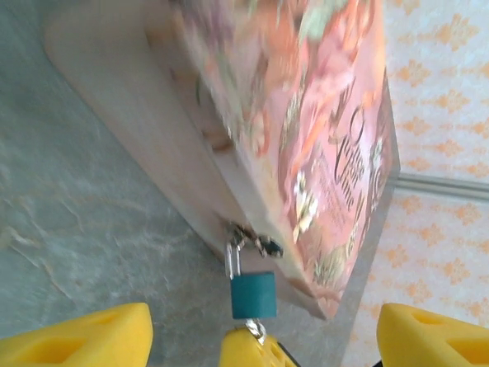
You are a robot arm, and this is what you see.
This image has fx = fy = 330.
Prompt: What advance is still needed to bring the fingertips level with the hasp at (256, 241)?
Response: 0.078 m

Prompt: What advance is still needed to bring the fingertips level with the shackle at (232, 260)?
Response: 0.082 m

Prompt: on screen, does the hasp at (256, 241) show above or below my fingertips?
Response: above

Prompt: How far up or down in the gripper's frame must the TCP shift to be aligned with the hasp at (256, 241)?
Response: down 0.024 m

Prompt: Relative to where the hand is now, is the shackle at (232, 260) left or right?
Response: left

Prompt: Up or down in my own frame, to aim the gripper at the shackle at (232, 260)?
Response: down

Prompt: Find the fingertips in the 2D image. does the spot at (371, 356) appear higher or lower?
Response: lower

